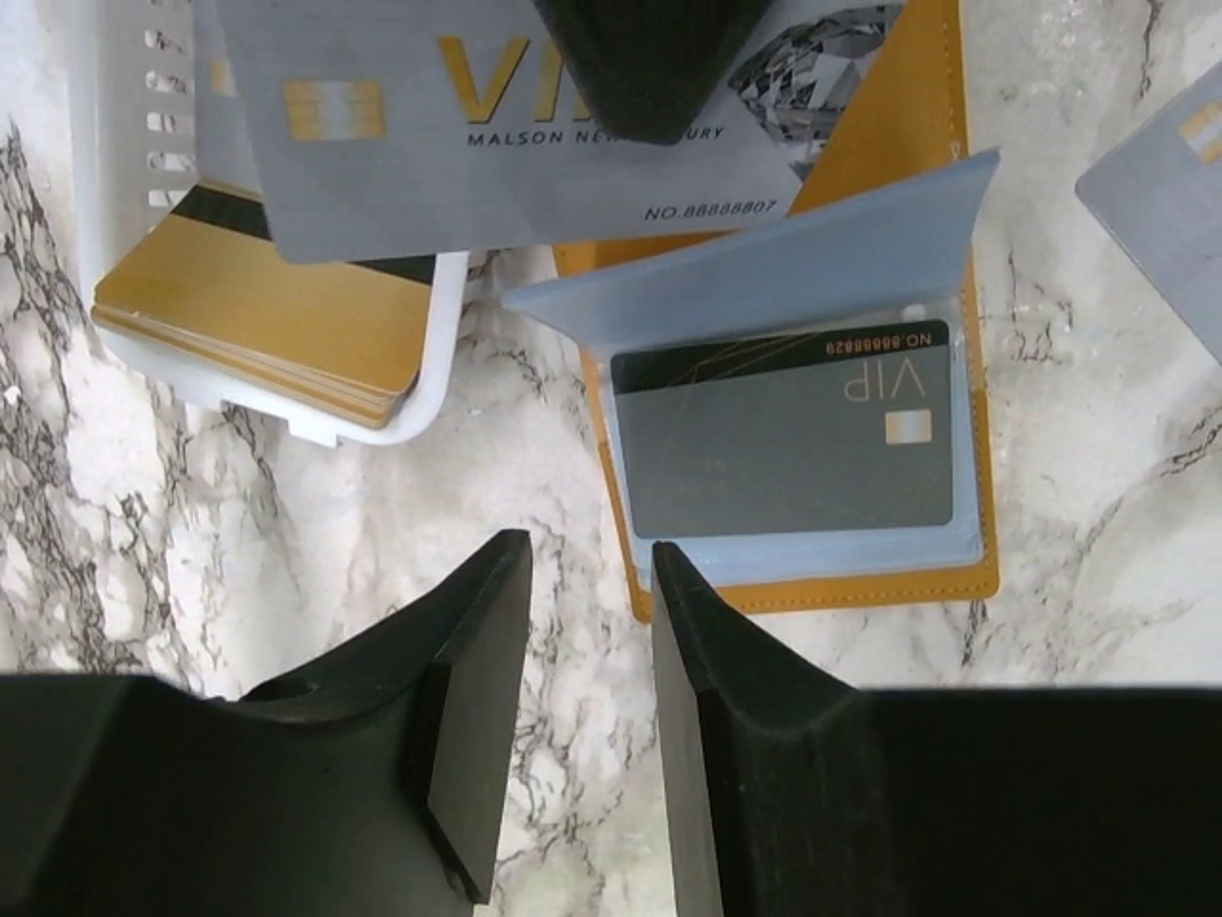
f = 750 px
Suppose the silvery-white credit card at (816, 430) gets towed away from the grey card at (1156, 190). Which side of the silvery-white credit card at (816, 430) is at the back, left or right?
Answer: right
Suppose the grey card at (1156, 190) is dragged straight away from the silvery-white credit card at (816, 430). Which way does it move in the camera's view, right or left?
Answer: right
If the robot collected items in top-down order as shown in the photo, which of the silvery-white credit card at (816, 430) or the grey card at (1156, 190) would be collected earlier?
Answer: the grey card
Which of the silvery-white credit card at (816, 430) or the grey card at (1156, 190) survives longer if the picture is cropped downward from its top?
Answer: the silvery-white credit card
